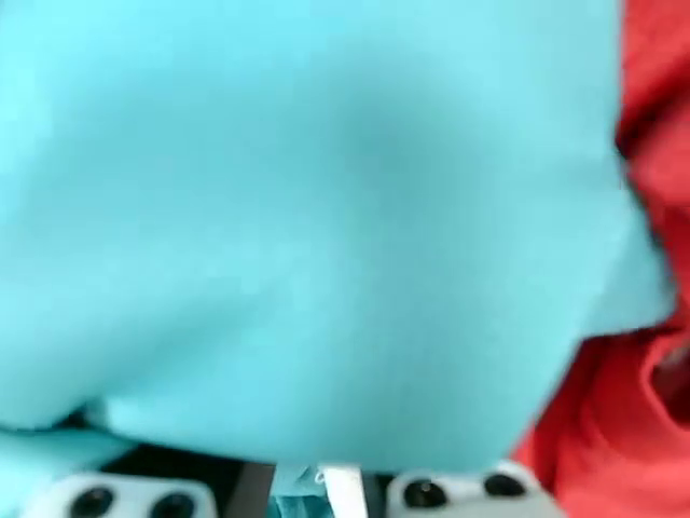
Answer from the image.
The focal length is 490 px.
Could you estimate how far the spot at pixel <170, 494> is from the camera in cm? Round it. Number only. 7
